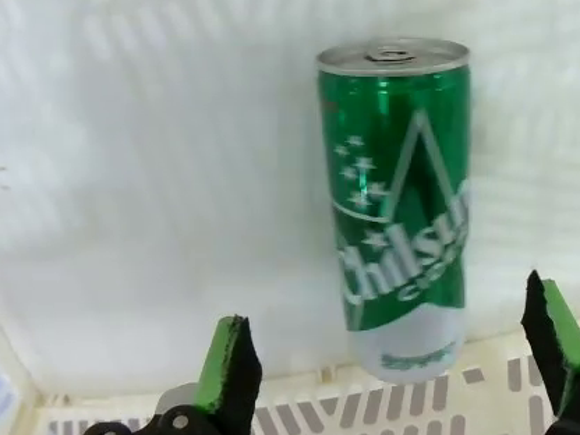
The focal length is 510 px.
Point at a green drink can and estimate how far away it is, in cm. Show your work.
Position in the image: (399, 204)
Edges: (332, 210), (469, 210)
Size in pixels = 469 - 332 = 137 px
Physical size ≈ 5.0 cm
Depth = focal length · physical size / size in pixels = 510 · 5.0 / 137 = 18.6 cm
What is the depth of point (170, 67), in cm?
18.3
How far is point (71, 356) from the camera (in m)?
0.234
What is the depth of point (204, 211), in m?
0.209
